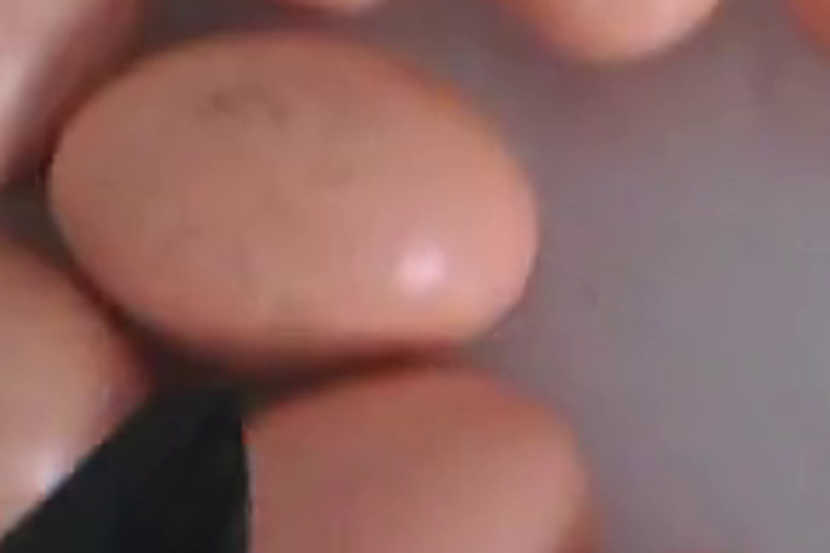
Operator: Guess the length of one of the brown eggs. Use centimeters.
Robot: 5.6 cm
Operator: how wide would u say one of the brown eggs is
Use centimeters.
Robot: 4.0 cm
